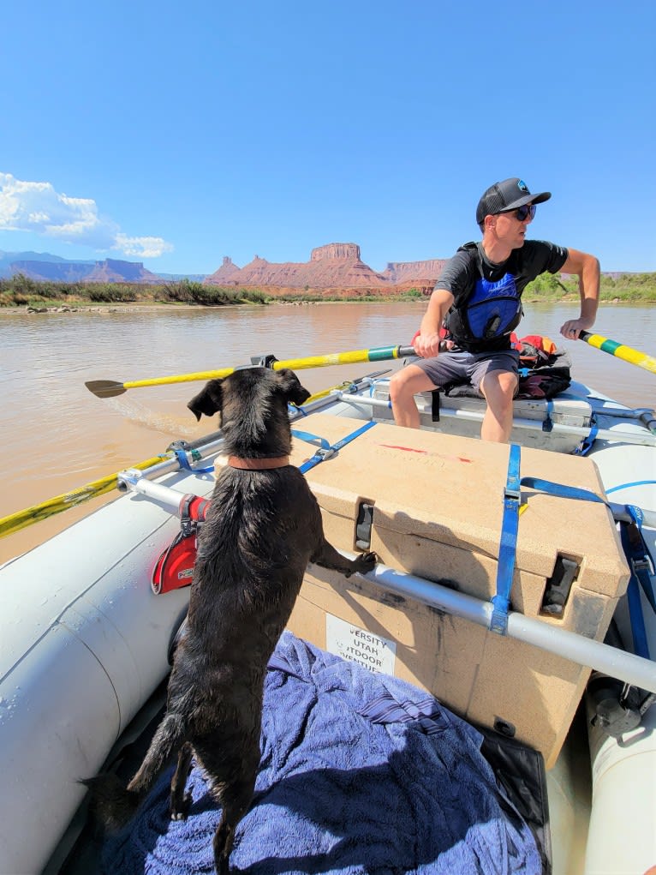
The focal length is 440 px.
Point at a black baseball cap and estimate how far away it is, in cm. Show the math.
Position in the image: (506, 198)
Edge pixels: (476, 207), (550, 192)
Apparent size = sqrt((550 - 476)^2 + (207 - 192)^2) = 76 px
True size ≈ 27.0 cm
Depth = focal length * true size / apparent size = 440 * 27.0 / 76 = 156.3 cm
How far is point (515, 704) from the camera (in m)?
1.014
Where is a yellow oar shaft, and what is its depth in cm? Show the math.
Position in the image: (277, 367)
Edge pixels: (124, 385), (413, 350)
Apparent size = sqrt((413 - 124)^2 + (385 - 350)^2) = 291 px
True size ≈ 120.5 cm
Depth = focal length * true size / apparent size = 440 * 120.5 / 291 = 182.2 cm
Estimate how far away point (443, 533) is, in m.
0.965
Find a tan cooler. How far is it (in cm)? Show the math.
Position in the image: (462, 553)
Edge pixels: (299, 427), (585, 681)
Apparent size = sqrt((585 - 299)^2 + (681 - 427)^2) = 383 px
True size ≈ 91.0 cm
Depth = focal length * true size / apparent size = 440 * 91.0 / 383 = 104.5 cm
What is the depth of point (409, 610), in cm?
107.5
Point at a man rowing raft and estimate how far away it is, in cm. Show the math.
Position in the image: (489, 308)
Edge pixels: (418, 426), (549, 193)
Apparent size = sqrt((549 - 418)^2 + (426 - 193)^2) = 267 px
True size ≈ 107.5 cm
Depth = focal length * true size / apparent size = 440 * 107.5 / 267 = 177.2 cm
